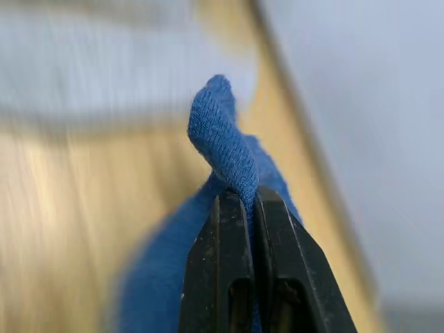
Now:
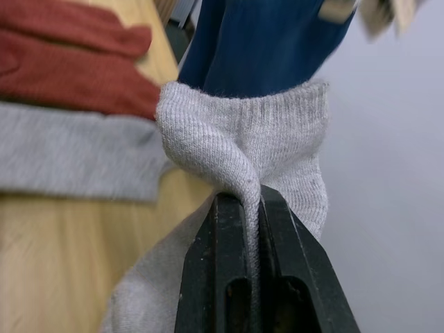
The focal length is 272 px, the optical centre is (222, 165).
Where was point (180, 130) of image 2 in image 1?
moved
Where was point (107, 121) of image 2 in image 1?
out of view
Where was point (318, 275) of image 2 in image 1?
on the gripper
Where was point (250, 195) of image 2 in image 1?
moved
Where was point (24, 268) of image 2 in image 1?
[73, 76]
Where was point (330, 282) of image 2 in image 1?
on the gripper
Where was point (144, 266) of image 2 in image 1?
moved
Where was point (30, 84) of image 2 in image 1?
out of view
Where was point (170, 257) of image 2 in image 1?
moved
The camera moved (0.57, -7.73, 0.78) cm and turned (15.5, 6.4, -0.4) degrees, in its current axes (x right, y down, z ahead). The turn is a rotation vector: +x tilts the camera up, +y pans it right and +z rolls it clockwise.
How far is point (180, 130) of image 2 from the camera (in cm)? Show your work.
In image 1: it moved, so can't triangulate
Estimated depth ≈ 8.9 cm
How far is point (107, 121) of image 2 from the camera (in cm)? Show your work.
In image 1: out of view, so can't triangulate
Estimated depth ≈ 25.6 cm
